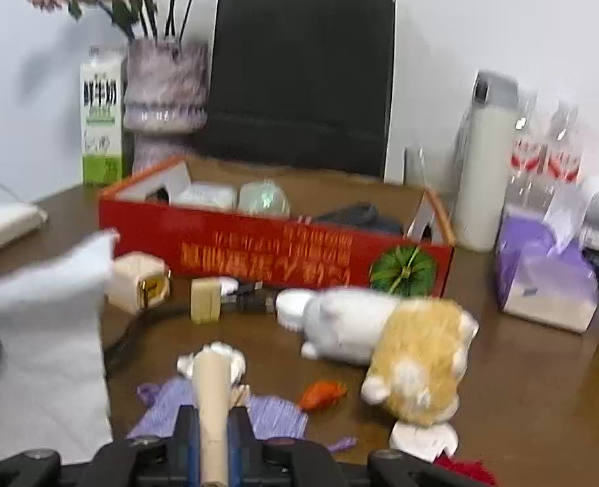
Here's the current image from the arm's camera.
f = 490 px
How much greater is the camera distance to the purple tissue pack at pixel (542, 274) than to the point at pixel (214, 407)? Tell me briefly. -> About 31.3 cm further away.
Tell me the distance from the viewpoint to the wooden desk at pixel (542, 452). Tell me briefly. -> I'd estimate 27.2 cm.
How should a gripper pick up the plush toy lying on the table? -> Close gently around its soft body and lift it without squeezing hard.
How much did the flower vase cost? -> The photo can't tell.
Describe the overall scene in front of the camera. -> A brown table is cluttered with many small items, including a plush toy, some cloth and a long open box with printed writing on its side. Behind them are a vase with flowers, a carton, some bottles and a dark upright panel against a pale wall. Part of a dark gripper shows at the bottom edge.
